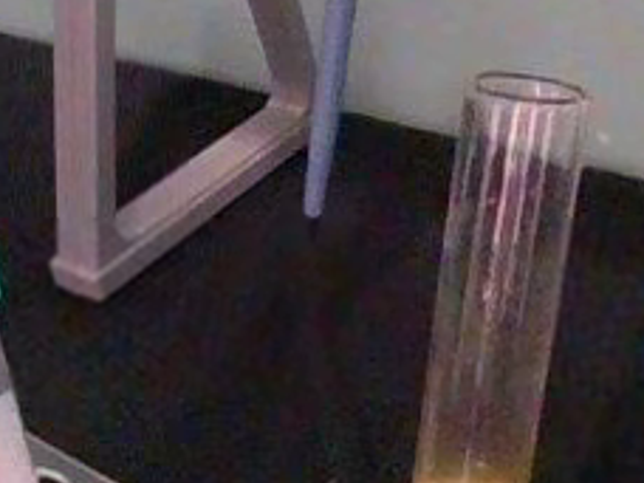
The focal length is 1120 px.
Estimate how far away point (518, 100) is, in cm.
14.7
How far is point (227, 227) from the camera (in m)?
0.47
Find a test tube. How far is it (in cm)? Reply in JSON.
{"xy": [518, 165], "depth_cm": 14.8}
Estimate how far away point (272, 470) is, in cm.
34.6
